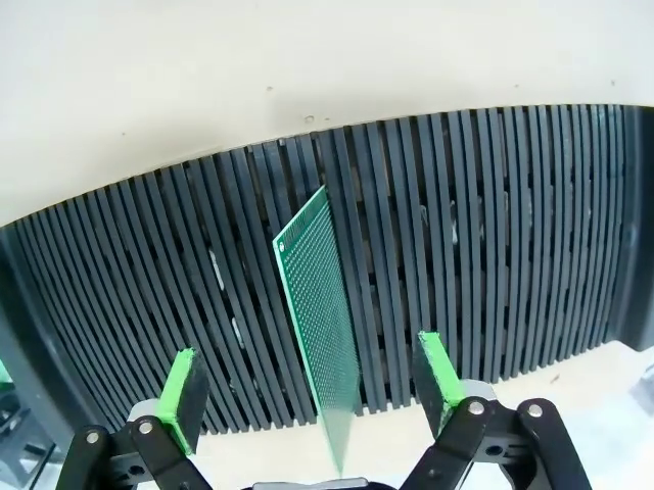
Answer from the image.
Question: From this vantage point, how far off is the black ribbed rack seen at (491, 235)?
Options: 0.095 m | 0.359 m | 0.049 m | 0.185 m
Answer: 0.185 m

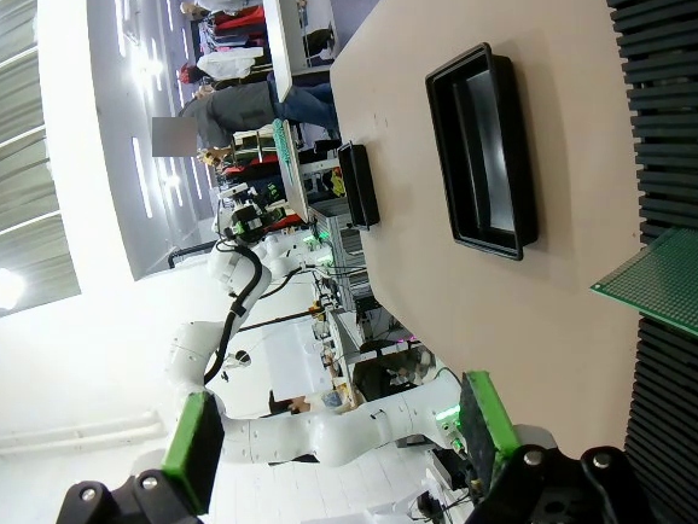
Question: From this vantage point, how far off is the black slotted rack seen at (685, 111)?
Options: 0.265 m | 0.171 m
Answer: 0.171 m

